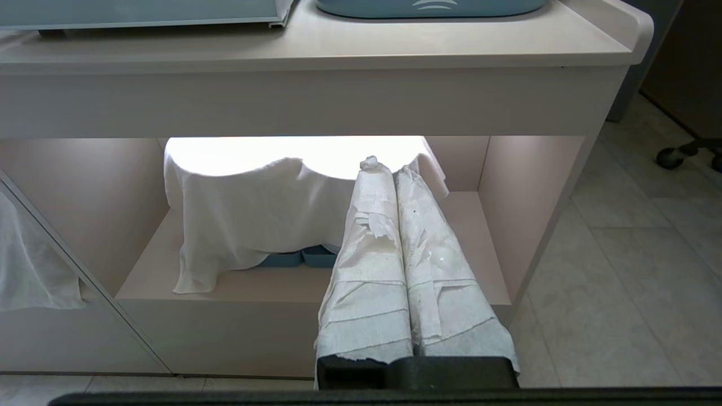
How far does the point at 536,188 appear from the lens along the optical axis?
0.621m

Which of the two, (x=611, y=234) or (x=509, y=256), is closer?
(x=509, y=256)

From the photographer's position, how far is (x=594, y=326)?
1.117 meters

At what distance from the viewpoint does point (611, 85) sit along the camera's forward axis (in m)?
0.433

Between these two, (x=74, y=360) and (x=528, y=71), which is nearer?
(x=528, y=71)

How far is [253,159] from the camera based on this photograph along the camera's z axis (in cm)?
69.6

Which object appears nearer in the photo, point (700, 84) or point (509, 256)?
point (509, 256)

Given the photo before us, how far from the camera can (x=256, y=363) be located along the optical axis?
95.9cm

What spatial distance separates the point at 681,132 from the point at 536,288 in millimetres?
1290

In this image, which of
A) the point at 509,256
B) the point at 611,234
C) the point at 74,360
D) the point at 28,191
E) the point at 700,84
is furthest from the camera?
the point at 700,84

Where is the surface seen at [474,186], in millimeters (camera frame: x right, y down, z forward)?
(297, -43, 986)

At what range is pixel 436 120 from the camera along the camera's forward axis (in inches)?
18.43

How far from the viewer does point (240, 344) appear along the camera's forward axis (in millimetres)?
887

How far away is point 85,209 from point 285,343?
0.505 metres

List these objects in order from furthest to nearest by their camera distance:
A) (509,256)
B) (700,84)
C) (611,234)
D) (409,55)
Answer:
(700,84), (611,234), (509,256), (409,55)

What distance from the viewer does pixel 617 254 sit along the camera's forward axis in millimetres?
1300

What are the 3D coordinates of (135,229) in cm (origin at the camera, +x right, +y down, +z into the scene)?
(-52.2, 6.1, 83.7)

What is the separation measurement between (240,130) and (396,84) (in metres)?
0.214

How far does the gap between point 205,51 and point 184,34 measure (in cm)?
7.2

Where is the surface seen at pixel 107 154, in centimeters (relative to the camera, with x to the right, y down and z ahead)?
(-52.4, -9.9, 75.0)

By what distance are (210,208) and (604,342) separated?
115.3 centimetres

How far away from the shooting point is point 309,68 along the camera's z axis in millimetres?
419

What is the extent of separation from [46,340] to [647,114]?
257.3 cm
